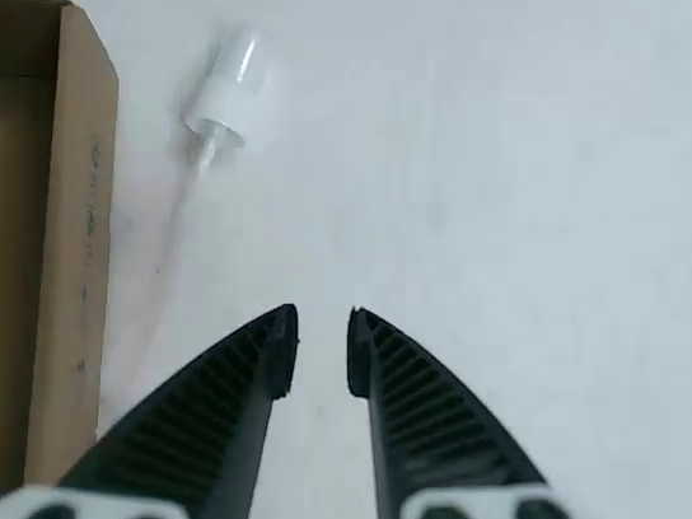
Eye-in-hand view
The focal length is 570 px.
Tell me the distance between the spot at (122, 113) and the box wall at (75, 211).
(A) 36 millimeters (B) 115 millimeters (C) 64 millimeters
Answer:
C
Please compare the box wall at (75, 211) and the spot at (150, 182) and say which is nearer to the camera.
(A) the box wall at (75, 211) (B) the spot at (150, 182)
Answer:
A
Give me the depth of the spot at (520, 302).
(A) 245 millimeters (B) 147 millimeters
Answer:
A
Need depth of the spot at (275, 149) from the camera.
(A) 520 millimeters (B) 2398 millimeters (C) 242 millimeters (D) 1117 millimeters
Answer:
C
